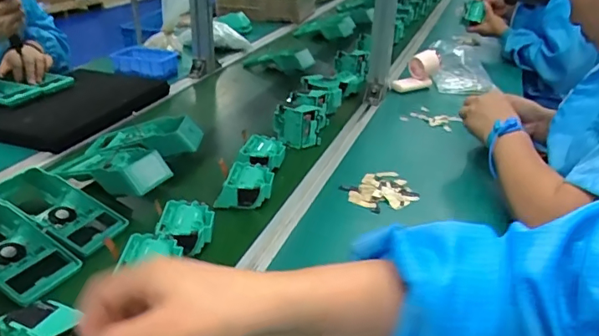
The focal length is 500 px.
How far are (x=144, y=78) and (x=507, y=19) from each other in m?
1.091

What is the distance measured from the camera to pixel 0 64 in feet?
3.437

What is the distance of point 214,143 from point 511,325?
1.010 meters

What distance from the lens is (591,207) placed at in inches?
14.18

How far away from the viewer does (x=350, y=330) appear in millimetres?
337

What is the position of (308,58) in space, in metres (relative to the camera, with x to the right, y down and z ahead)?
(0.021, -0.263, 1.199)

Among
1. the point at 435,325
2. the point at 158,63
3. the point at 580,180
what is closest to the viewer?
the point at 435,325

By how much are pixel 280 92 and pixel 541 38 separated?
764 millimetres

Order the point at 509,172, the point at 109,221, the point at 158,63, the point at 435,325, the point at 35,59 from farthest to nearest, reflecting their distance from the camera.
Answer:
the point at 158,63 → the point at 35,59 → the point at 509,172 → the point at 109,221 → the point at 435,325

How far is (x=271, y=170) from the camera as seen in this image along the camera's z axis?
30.32 inches

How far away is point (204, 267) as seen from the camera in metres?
0.334

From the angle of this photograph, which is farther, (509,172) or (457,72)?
(457,72)

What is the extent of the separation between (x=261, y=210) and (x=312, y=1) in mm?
1139

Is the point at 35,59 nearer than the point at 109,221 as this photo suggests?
No

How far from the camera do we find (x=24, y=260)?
22.78 inches

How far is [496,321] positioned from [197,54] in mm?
1022

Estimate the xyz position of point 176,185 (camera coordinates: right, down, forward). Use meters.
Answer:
(-0.192, 0.027, 0.788)

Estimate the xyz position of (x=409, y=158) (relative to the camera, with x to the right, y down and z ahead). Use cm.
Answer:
(22.9, -2.0, 104.3)

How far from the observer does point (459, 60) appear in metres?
1.231

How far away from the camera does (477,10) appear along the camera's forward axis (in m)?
1.585

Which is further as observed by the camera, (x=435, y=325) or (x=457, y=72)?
(x=457, y=72)

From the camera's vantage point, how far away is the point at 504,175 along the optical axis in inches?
31.62

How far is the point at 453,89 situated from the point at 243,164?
633mm
